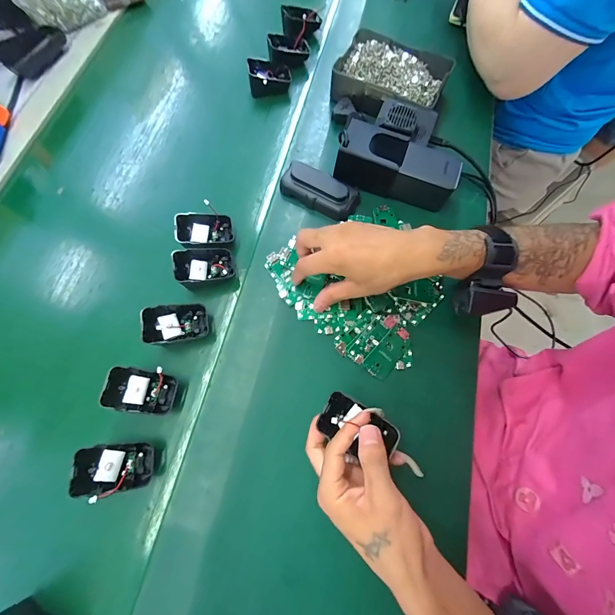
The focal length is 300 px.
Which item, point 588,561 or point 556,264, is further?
point 556,264

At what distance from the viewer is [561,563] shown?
256 mm

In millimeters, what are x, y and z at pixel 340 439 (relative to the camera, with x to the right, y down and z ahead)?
(28, 111, 251)

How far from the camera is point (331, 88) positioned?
1.545 feet

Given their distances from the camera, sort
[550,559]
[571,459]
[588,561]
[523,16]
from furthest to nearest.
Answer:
[523,16] > [571,459] > [550,559] > [588,561]

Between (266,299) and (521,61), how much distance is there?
46.9 centimetres

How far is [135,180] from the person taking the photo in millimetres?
445

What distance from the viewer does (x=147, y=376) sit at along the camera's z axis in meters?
0.334

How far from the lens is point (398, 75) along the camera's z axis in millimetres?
452

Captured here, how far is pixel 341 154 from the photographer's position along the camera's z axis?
0.384 meters

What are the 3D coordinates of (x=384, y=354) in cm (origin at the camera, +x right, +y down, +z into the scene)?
(8.8, 5.4, 34.4)

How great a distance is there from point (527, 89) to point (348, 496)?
0.575 m

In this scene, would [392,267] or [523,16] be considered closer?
[392,267]

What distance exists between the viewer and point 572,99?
0.478m

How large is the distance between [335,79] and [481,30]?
214 millimetres

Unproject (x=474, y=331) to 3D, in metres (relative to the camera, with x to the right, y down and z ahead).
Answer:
(0.202, 0.030, 0.362)

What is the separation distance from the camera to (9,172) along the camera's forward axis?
476 millimetres

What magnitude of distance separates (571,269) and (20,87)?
0.850m

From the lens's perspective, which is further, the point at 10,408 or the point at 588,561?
the point at 10,408

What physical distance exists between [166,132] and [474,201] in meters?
0.482

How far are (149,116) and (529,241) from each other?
22.55 inches

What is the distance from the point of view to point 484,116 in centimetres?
48.3

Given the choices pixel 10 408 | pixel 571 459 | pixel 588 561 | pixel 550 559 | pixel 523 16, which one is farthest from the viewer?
pixel 10 408
